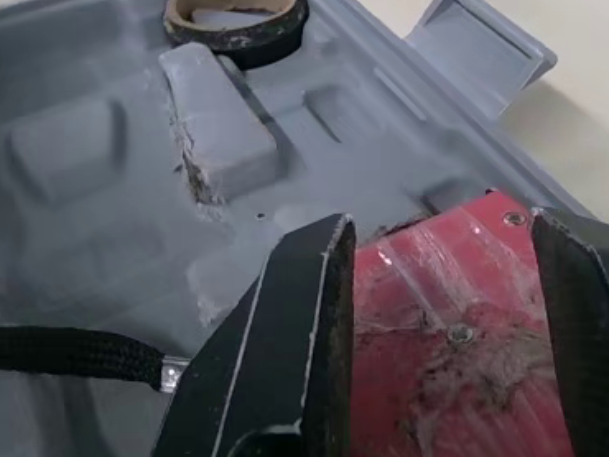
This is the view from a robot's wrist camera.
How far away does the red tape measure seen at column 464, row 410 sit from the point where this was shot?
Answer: 10.3cm.
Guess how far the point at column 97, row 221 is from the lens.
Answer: 17.3cm.
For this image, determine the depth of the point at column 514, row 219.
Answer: 13.0cm.
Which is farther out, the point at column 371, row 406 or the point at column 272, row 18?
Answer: The point at column 272, row 18.
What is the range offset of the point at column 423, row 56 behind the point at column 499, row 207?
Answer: 6.1cm.
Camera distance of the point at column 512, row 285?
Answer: 11.7cm.
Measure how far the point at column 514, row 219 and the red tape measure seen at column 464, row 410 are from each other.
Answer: 4.5cm.
